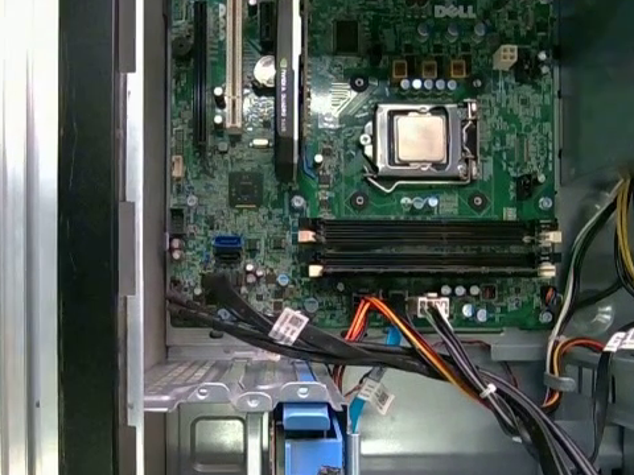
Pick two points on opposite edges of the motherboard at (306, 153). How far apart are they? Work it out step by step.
Physical size ≈ 24.5 cm
Opposite edges: (171, 153), (555, 153)
Size in pixels = 555 − 171 = 384 px
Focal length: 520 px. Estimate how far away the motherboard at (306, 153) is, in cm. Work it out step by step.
Distance from the camera = focal length × physical size / size in pixels = 520 × 24.5 / 384 = 33.2 cm
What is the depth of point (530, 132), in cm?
33.1
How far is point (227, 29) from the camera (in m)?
0.32
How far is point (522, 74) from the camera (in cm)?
33.0
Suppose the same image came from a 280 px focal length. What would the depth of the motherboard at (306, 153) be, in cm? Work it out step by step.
Distance from the camera = focal length × physical size / size in pixels = 280 × 24.5 / 384 = 17.9 cm
